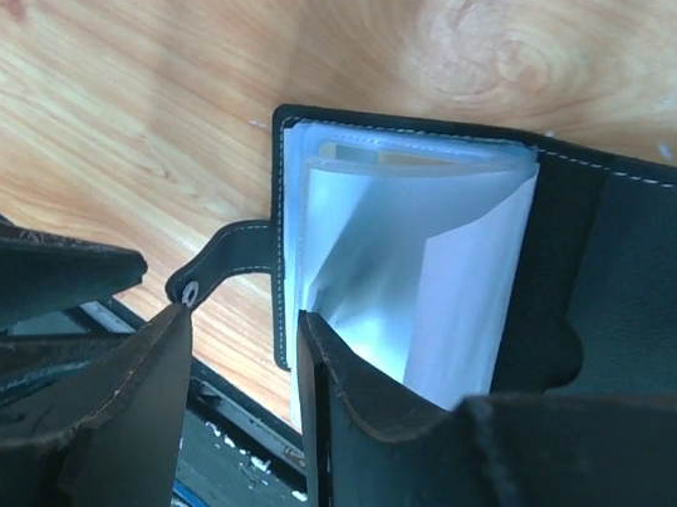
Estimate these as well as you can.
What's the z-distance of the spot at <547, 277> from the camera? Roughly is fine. around 16 centimetres
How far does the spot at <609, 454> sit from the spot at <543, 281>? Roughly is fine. around 13 centimetres
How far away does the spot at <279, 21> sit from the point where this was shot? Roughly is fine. around 16 centimetres
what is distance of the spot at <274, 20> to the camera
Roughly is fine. around 16 centimetres
